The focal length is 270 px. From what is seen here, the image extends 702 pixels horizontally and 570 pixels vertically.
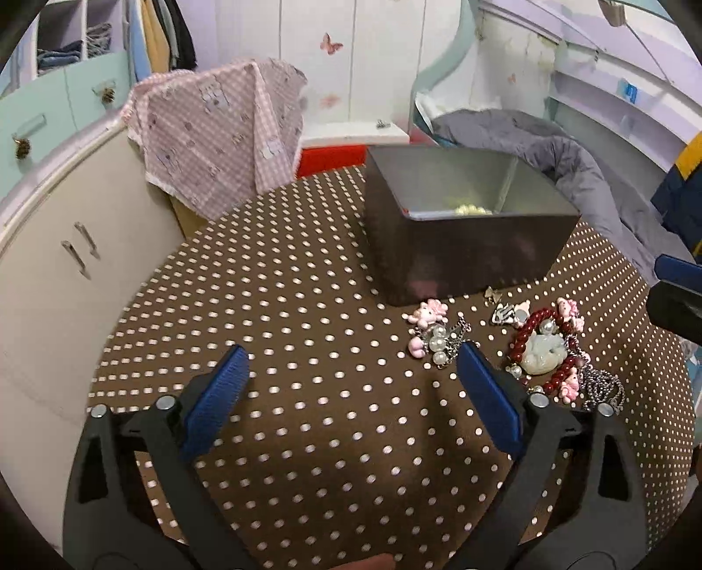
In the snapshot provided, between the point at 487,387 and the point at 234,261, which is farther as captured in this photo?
the point at 234,261

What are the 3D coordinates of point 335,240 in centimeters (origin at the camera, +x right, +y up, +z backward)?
(-1.3, 2.4, -21.1)

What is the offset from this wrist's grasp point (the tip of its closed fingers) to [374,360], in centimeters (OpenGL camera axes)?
(1.3, -1.5, -1.4)

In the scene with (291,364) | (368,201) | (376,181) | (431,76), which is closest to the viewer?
(291,364)

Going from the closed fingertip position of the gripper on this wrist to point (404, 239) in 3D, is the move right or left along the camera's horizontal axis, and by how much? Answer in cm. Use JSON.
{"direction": "right", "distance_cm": 2.6}

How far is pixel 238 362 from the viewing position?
0.336 feet

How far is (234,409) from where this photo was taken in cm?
12.0

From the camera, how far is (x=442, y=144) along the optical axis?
1.202 meters

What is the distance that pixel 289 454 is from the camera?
0.350ft

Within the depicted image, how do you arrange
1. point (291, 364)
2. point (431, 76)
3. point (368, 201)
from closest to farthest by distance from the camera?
point (291, 364) → point (368, 201) → point (431, 76)

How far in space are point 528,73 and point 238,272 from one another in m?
2.193

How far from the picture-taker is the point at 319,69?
1194 millimetres

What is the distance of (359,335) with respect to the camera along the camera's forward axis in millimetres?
155

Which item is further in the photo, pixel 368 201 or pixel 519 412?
pixel 368 201

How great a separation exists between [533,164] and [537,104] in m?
1.122

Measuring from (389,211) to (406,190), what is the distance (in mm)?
84

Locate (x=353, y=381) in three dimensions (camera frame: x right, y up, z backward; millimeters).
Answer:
(0, -58, -136)

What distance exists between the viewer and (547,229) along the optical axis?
0.464 feet

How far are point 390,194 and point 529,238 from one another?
94mm

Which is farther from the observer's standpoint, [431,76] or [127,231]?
[431,76]

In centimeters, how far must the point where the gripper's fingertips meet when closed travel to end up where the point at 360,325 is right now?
3.0

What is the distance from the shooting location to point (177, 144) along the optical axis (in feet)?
2.341

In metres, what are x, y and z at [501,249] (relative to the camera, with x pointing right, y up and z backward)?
(0.090, 0.013, -0.147)

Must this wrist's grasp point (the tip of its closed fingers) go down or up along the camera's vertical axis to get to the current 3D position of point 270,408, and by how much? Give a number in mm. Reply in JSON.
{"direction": "down", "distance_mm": 36}

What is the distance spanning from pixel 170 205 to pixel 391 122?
132.5 cm

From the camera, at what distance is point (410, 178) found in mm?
208

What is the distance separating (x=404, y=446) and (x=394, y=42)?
67.66 inches
